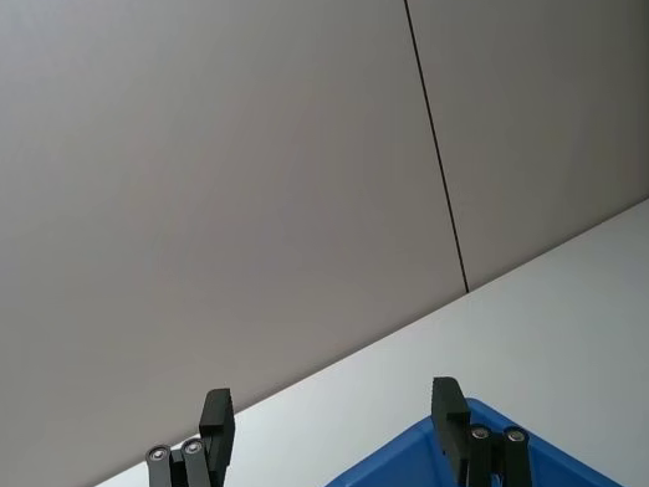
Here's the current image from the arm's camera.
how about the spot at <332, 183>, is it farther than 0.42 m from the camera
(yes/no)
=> yes
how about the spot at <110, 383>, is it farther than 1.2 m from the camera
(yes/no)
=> no
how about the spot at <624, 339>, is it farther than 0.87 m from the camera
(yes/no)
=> no
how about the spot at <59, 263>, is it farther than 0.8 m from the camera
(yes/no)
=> no
